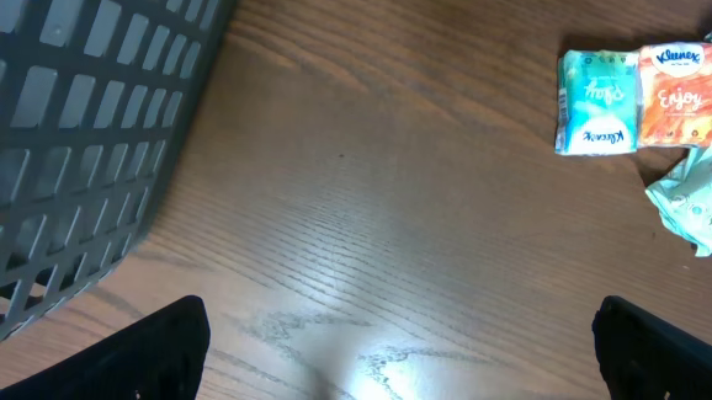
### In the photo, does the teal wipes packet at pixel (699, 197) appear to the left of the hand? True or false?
false

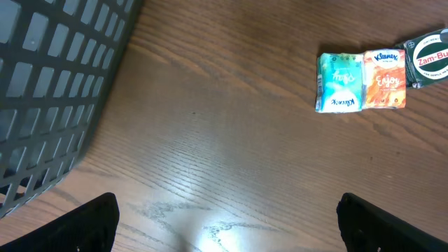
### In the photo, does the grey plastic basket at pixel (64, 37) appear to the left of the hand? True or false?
true

